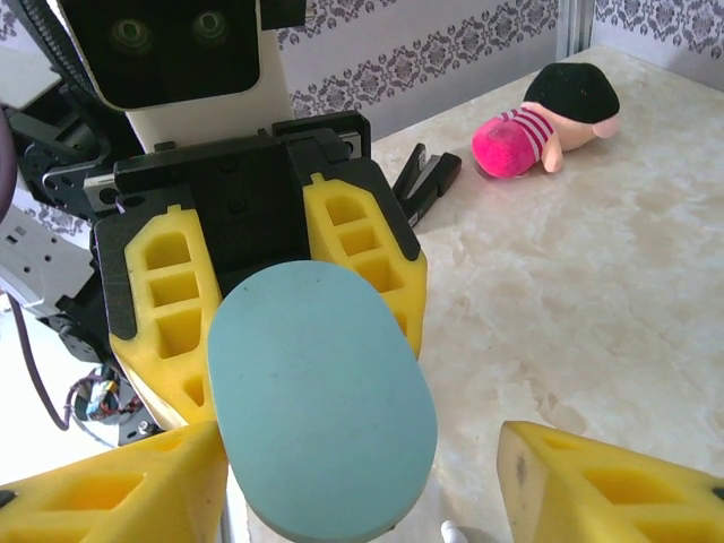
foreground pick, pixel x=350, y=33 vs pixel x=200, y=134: pixel x=200, y=134
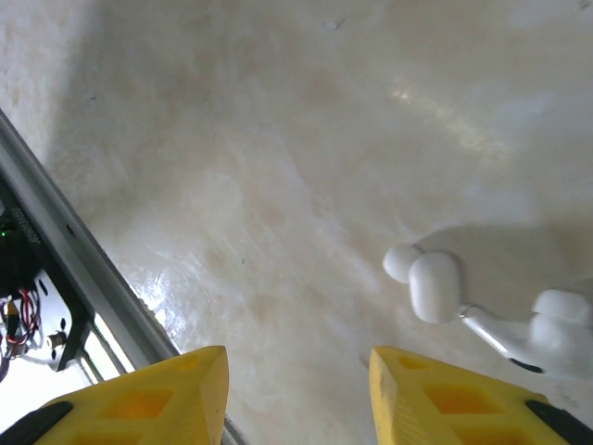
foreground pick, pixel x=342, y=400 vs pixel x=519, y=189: pixel x=519, y=189
